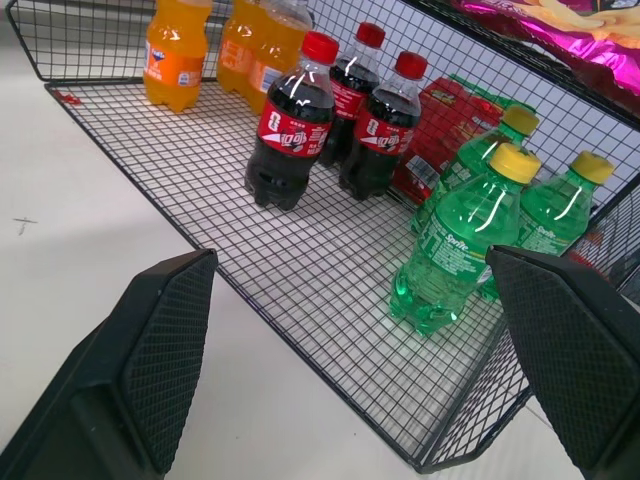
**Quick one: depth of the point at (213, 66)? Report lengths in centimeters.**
57.6 centimeters.

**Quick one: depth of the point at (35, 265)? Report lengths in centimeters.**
24.9 centimeters.

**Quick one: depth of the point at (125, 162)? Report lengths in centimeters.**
35.5 centimeters.

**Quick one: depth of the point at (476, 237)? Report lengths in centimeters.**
26.1 centimeters.

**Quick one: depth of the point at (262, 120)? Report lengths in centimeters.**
34.0 centimeters.

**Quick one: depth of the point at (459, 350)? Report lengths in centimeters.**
33.4 centimeters.

